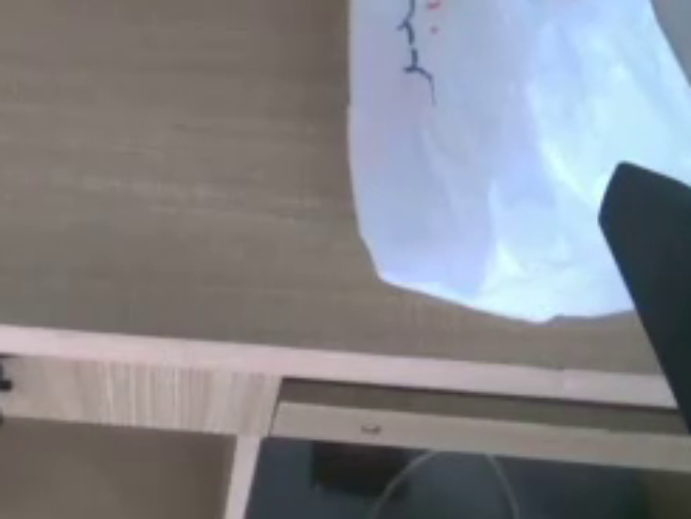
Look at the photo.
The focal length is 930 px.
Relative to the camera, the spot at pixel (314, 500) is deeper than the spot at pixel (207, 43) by 58.1 centimetres.
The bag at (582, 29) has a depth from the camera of 36.1 centimetres.
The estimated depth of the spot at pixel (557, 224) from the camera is 38.9 centimetres.
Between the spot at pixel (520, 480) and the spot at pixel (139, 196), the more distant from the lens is the spot at pixel (520, 480).
